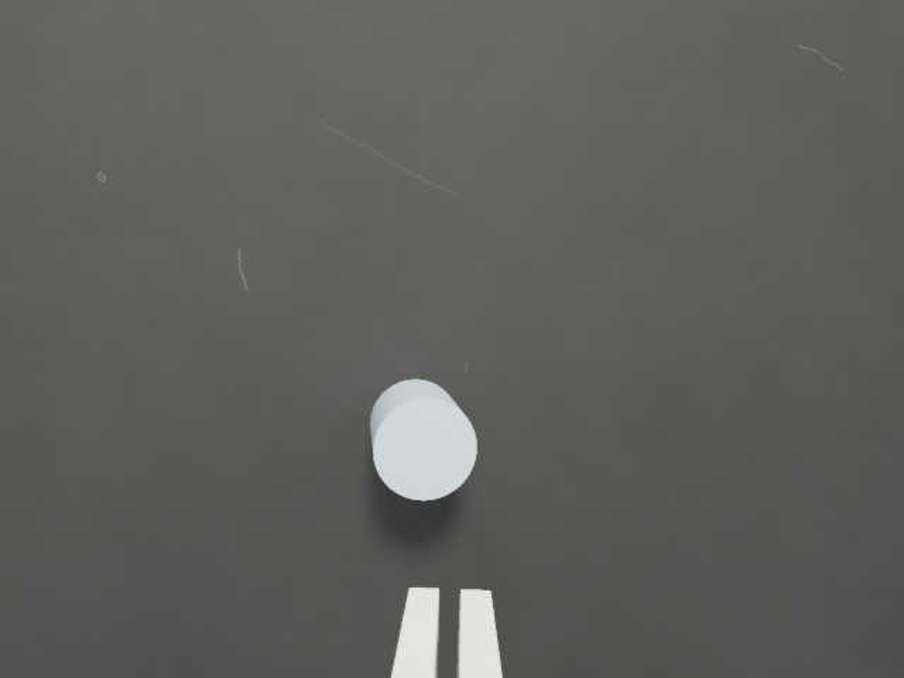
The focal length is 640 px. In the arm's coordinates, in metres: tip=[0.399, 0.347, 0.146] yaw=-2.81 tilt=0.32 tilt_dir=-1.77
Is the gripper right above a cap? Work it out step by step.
Cap: pixel (421, 441)
Spot straight below the gripper: (407, 475)
Error right in the picture ~ 0.001 m
Error up in the picture ~ 0.019 m
Picture right, in the arm's axes = (cos(yaw), sin(yaw)) = (cos(-2.81), sin(-2.81)) = (-0.946, -0.326)
Picture up, in the arm's axes = (-sin(yaw), cos(yaw)) = (0.326, -0.946)
Move = error right * picture right + error up * picture up = 0.001 * (-0.946, -0.326) + 0.019 * (0.326, -0.946) = (0.005, -0.018) m
New position = tip + move = (0.399, 0.347) + (0.005, -0.018) = (0.404, 0.329) m
Length of the move = sqrt(0.005**2 + (-0.018)**2) = 0.019 m
Lined up (within 0.02 m)? 0.019 < 0.02, so yes
